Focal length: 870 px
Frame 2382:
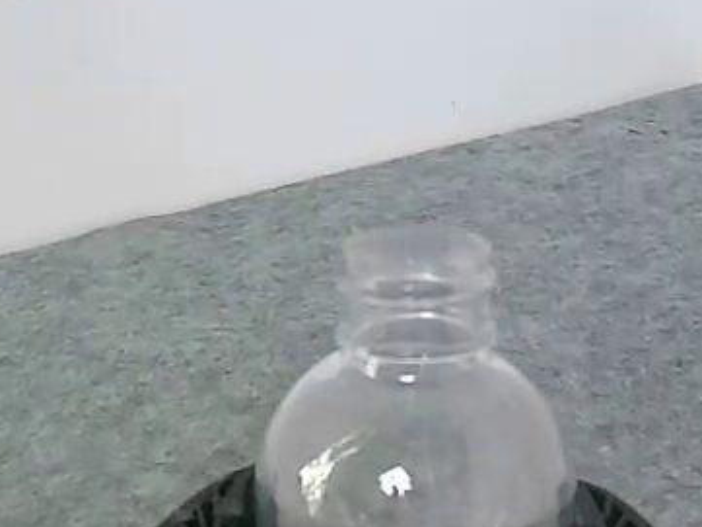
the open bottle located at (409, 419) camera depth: 5 inches.
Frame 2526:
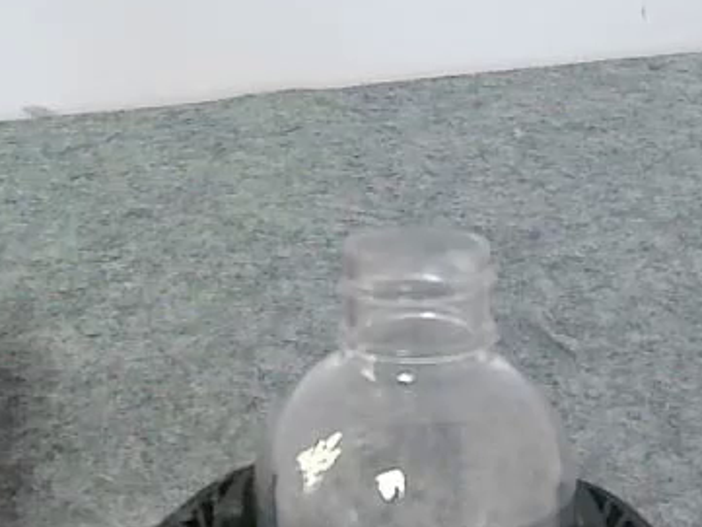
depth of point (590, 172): 15 inches.
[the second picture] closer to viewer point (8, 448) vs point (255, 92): Point (8, 448).
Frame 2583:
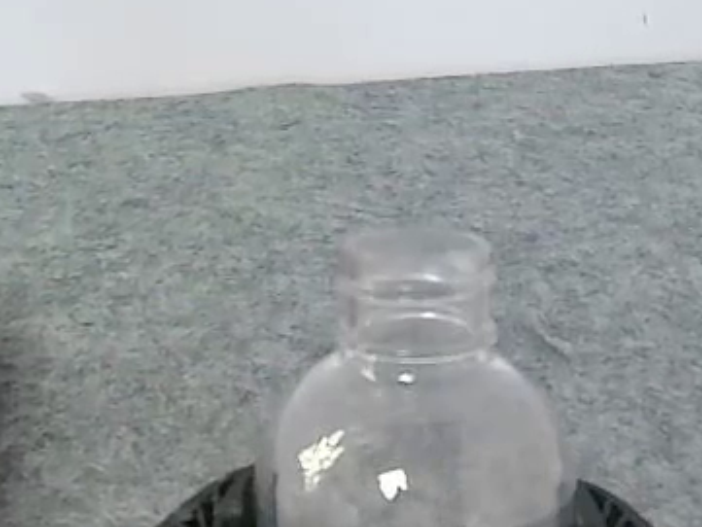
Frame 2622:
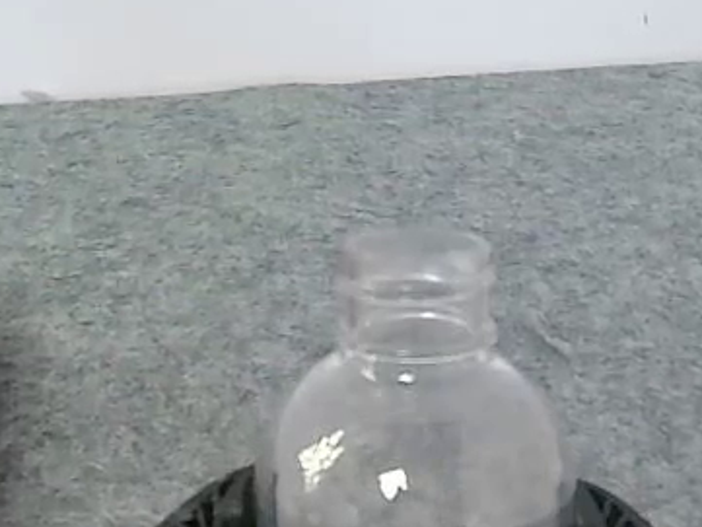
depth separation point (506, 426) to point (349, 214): 10 inches.
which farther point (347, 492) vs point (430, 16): Point (430, 16).
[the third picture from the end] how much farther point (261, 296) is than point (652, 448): 2 inches.
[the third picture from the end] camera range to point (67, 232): 14 inches.
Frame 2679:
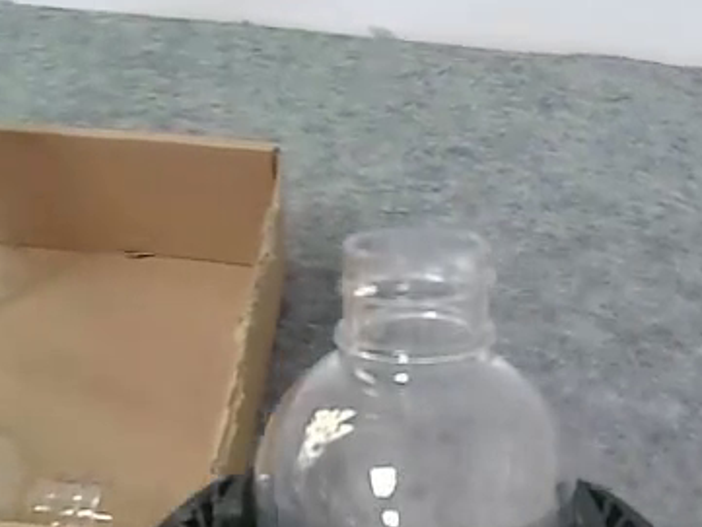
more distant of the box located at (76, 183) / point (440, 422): The box located at (76, 183).
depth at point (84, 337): 11 inches.
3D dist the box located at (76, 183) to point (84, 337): 2 inches.
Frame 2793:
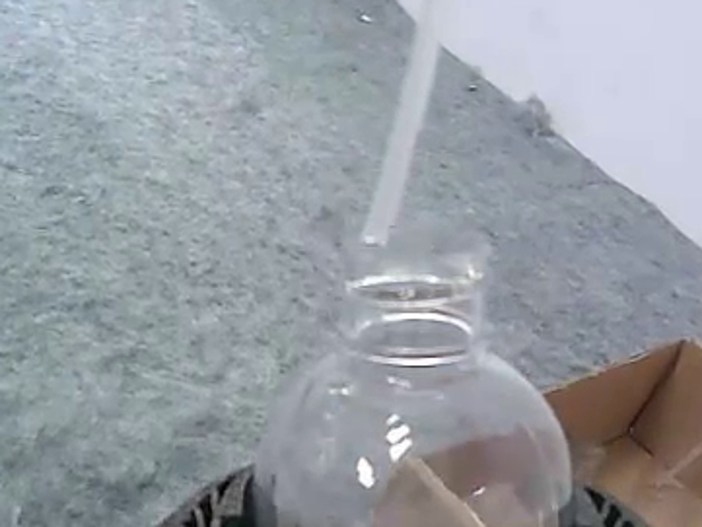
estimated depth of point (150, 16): 21 inches.
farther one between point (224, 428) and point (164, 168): Point (164, 168).
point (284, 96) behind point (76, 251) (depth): 6 inches.
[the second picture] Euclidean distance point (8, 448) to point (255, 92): 9 inches.
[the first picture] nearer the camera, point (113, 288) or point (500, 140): Point (113, 288).
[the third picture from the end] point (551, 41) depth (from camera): 18 inches.
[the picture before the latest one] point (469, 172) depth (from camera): 14 inches.
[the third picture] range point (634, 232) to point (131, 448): 8 inches.
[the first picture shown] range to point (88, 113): 17 inches.
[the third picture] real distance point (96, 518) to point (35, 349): 3 inches.
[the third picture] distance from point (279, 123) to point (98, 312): 5 inches.
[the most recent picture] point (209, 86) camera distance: 19 inches.
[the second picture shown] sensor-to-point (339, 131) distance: 16 inches.
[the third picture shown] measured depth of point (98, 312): 12 inches.
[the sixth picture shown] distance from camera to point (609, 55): 21 inches.
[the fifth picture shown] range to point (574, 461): 10 inches.
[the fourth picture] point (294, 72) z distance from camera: 17 inches.
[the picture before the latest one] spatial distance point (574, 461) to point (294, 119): 8 inches.
